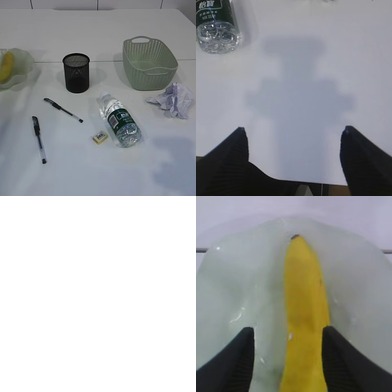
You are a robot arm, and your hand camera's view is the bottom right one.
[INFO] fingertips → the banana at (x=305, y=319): 6.7 cm
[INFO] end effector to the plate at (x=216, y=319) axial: 9.2 cm
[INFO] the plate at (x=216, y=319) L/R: left
